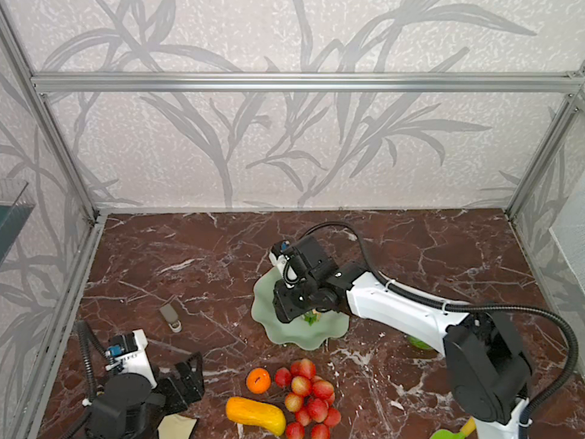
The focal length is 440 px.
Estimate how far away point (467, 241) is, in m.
1.181
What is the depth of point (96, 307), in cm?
104.2
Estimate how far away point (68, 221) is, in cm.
118.4
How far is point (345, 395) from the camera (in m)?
0.910
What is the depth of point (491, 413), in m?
0.533
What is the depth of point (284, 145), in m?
1.121
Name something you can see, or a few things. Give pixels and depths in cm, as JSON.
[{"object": "small grey block", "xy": [170, 316], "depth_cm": 98.6}]
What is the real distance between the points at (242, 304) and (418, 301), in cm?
53.6
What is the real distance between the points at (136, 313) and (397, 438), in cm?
62.6
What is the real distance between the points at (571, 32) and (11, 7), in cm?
111.6
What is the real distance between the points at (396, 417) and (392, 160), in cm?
63.6
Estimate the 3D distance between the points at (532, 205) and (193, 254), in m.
0.921
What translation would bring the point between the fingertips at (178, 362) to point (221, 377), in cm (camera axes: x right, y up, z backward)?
5.1, -7.5, -16.8
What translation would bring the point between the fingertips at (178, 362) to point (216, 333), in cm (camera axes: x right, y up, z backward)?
3.1, 0.5, -23.4
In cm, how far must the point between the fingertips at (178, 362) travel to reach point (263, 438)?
23.8
